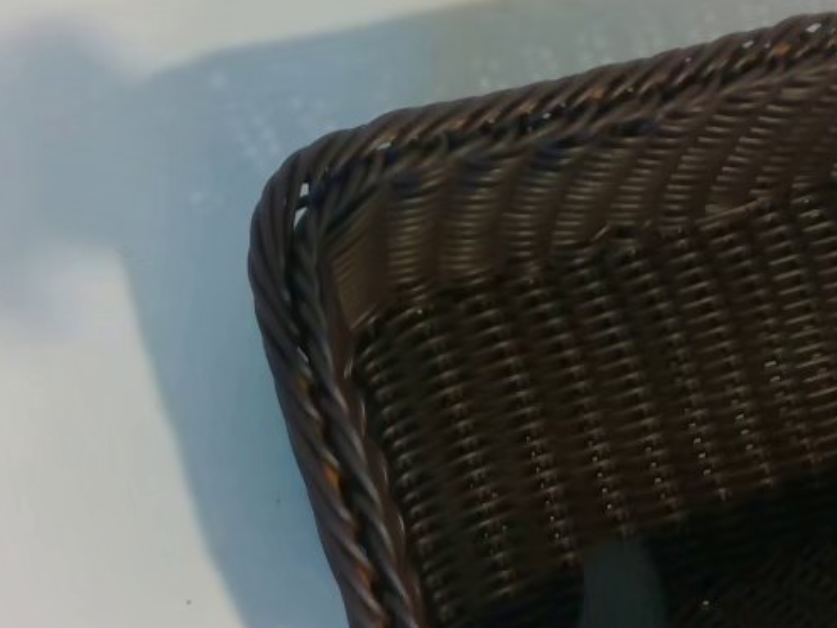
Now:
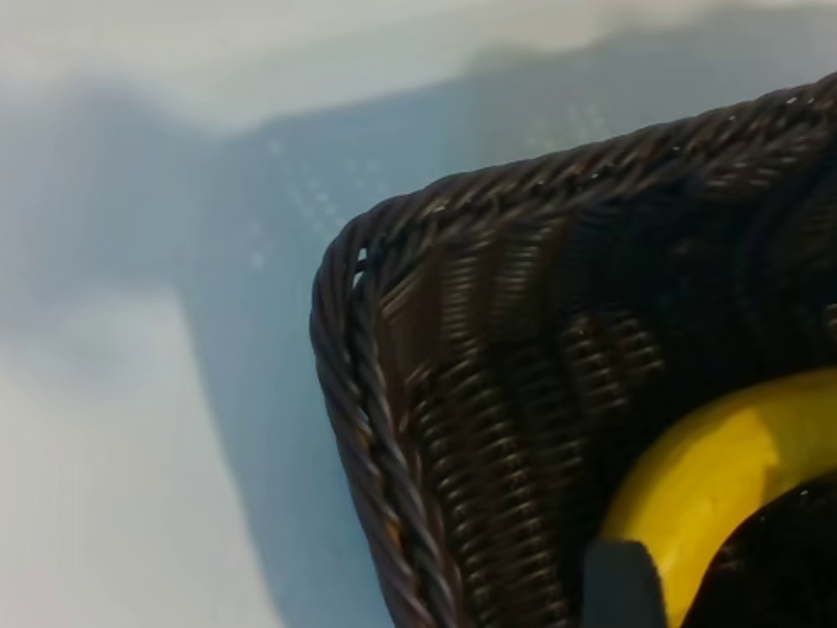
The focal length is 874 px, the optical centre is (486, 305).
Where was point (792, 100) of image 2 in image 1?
[748, 43]
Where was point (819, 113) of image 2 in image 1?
[775, 58]
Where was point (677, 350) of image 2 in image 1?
[628, 301]
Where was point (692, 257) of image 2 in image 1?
[645, 206]
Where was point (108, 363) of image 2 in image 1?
[36, 303]
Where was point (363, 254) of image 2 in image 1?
[305, 189]
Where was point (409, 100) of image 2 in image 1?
[357, 36]
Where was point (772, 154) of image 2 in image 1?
[728, 99]
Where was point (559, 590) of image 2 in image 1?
[503, 541]
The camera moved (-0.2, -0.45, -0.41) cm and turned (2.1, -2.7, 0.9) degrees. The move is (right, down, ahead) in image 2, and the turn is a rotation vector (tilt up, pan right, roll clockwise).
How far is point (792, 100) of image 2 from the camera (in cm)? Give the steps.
Match in image 1: (748, 43)
Lens distortion: small
Corrected for the turn = (748, 43) rotated by (-2.1, 2.7, -0.9) degrees = (787, 69)
Parallax in y = 69 − 100 = -31 px
Pixels from centre = 69 − 305 = -236 px
Depth = (focal length × move down − pixels from centre × move ahead) / parallax = (874 × (-0.45) − (-236) × (-0.41)) / (-31) = (-393.3 − 96.76) / (-31) = -490.06 / (-31) = 15.8 cm
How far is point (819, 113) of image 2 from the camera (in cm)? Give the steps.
Match in image 1: (775, 58)
Lens distortion: small
Corrected for the turn = (775, 58) rotated by (-2.1, 2.7, -0.9) degrees = (815, 84)
Parallax in y = 84 − 113 = -29 px
Pixels from centre = 84 − 305 = -221 px
Depth = (focal length × move down − pixels from centre × move ahead) / parallax = (874 × (-0.45) − (-221) × (-0.41)) / (-29) = (-393.3 − 90.61) / (-29) = -483.91 / (-29) = 16.7 cm
